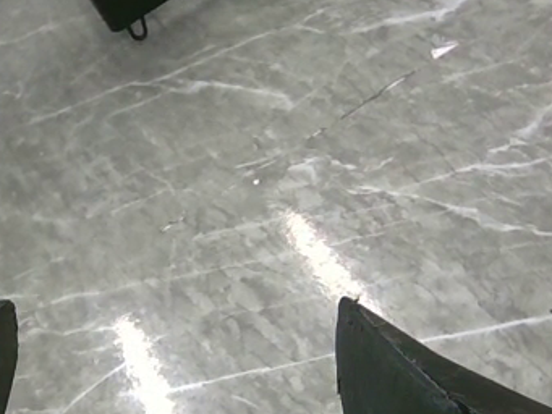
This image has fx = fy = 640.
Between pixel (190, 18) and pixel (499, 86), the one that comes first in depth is pixel (499, 86).
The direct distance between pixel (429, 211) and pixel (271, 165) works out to 11.6 cm.
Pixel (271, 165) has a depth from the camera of 46.1 cm.
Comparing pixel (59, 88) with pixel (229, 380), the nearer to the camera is pixel (229, 380).
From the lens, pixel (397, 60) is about 48.4 cm away.
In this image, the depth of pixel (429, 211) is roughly 40.7 cm.
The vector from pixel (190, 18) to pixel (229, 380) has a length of 34.6 cm.
